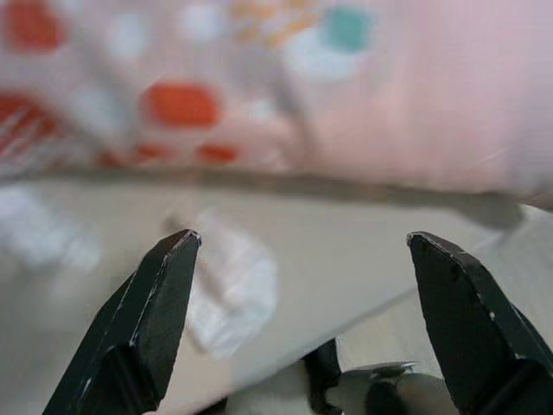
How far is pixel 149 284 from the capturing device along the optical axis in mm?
79

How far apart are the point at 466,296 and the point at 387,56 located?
0.17 m

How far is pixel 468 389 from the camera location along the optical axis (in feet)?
0.25

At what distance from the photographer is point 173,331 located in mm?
86

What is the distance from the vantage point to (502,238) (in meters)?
0.34

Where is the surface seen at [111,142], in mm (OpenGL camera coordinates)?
(-108, 40, -228)

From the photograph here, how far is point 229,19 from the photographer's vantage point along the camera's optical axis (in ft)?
0.63

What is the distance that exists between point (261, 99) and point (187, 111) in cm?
4.5

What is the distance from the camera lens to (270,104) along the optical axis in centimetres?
20.7

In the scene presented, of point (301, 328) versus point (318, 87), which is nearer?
point (318, 87)

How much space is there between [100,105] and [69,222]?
0.11 metres

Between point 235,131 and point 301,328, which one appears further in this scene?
point 301,328

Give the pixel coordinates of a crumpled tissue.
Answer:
(226, 290)

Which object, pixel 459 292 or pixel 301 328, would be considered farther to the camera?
pixel 301 328

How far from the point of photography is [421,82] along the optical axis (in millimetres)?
211

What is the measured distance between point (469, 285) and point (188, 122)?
7.05 inches

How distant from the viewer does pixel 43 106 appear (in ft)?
0.69

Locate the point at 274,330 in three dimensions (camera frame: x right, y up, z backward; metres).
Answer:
(-0.003, -0.102, -0.287)
